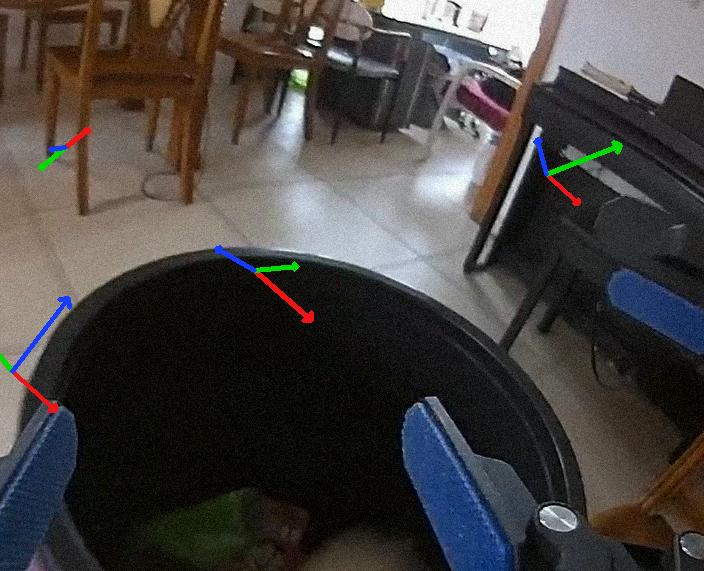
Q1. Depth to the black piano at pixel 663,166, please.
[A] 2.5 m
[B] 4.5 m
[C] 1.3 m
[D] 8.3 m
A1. C

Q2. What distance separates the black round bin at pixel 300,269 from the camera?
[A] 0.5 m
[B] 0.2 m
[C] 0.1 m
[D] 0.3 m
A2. D

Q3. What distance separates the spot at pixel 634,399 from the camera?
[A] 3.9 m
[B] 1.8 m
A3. B

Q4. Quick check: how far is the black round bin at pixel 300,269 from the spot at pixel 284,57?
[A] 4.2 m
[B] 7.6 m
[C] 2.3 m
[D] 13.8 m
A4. C

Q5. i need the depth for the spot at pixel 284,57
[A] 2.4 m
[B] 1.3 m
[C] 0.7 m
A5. A

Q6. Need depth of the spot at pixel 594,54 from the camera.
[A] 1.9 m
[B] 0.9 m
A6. A

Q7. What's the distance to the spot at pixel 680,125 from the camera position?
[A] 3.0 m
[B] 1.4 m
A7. B

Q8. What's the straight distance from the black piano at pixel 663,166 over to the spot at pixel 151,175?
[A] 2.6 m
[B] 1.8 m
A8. B

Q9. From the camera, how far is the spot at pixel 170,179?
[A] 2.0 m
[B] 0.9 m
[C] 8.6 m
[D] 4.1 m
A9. A

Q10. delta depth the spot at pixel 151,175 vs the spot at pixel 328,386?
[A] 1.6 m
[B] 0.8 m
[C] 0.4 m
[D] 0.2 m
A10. A

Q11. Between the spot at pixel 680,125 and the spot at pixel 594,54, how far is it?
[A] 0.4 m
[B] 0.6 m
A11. B

